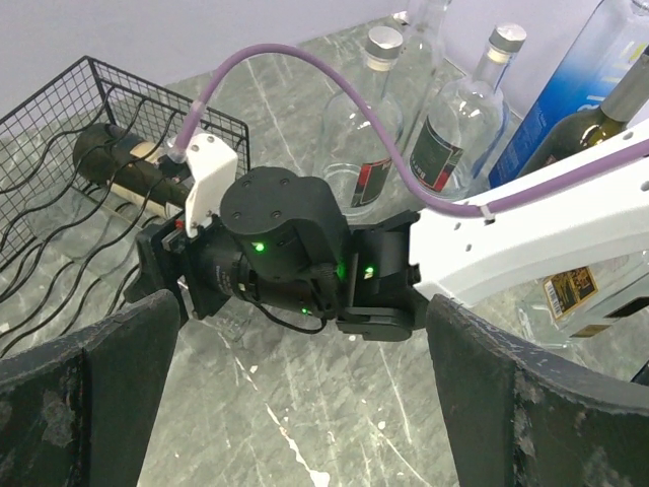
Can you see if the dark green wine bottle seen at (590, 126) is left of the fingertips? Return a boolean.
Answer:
false
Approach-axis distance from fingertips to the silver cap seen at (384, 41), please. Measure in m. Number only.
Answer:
0.315
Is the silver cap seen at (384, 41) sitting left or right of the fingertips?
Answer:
right
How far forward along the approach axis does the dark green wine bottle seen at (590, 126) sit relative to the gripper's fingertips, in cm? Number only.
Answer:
26.6
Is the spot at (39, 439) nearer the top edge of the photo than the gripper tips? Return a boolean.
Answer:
false
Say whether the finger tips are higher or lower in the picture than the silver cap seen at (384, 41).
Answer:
lower
